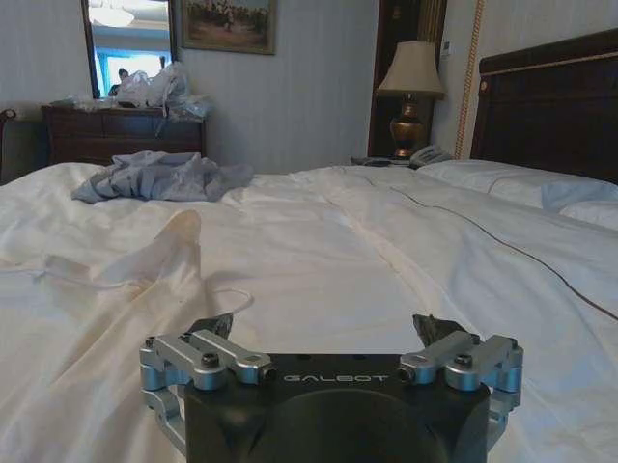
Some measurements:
Is the spot at (205, 291) nearer the camera than the spot at (317, 37) is? Answer: yes
So how far away from us is the spot at (435, 284) in this picture (centimetres)? No need to be exact. Answer: about 53 centimetres
Find the depth of the spot at (98, 300). Answer in centimetres. No need to be exact. Answer: about 51 centimetres
Give the depth of the spot at (536, 83) relative to the camera. Answer in centimetres. No need to be exact. Answer: about 166 centimetres
How far is the spot at (449, 309) from where the picture was taken (centimetres)? No need to be exact. Answer: about 49 centimetres
